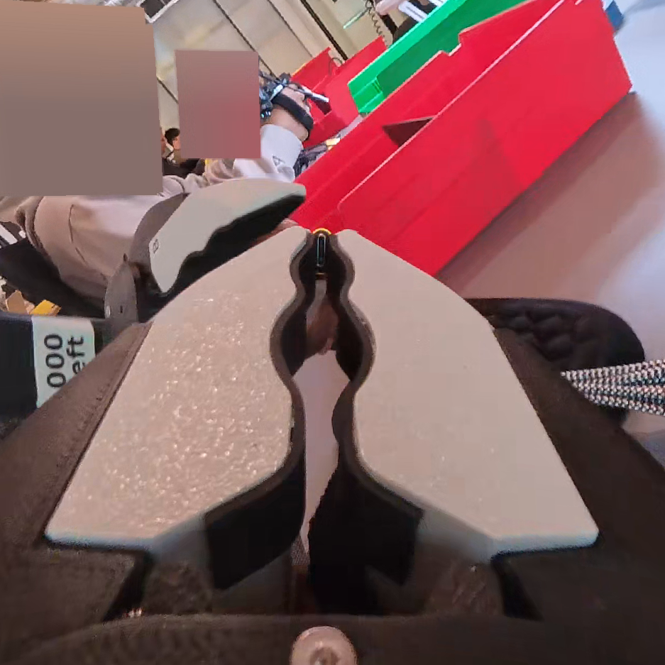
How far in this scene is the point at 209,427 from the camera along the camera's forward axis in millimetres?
79

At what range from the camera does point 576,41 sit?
1.427ft

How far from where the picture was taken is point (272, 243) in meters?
0.117

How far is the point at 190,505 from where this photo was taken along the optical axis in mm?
70

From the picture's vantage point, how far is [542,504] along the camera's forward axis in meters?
0.071

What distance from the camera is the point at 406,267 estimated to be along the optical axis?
0.111 meters

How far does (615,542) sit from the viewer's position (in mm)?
68

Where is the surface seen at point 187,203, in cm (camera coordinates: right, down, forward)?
(-5.4, -4.9, 20.5)

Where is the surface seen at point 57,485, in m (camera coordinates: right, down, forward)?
(-0.034, 0.018, 0.071)

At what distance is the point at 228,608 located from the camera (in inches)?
10.79

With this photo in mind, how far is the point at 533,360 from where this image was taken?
3.60 inches

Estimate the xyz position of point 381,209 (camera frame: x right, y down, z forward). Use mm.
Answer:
(36, -96, 421)
